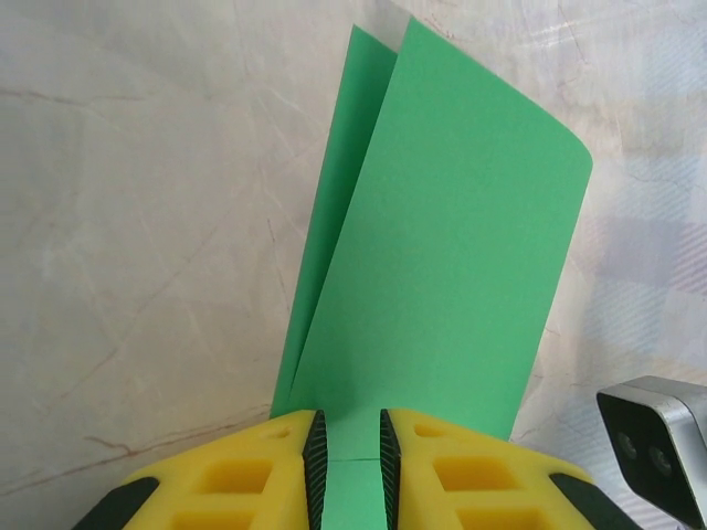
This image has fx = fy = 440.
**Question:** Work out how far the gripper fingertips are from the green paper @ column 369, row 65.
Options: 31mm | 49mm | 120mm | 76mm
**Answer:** 76mm

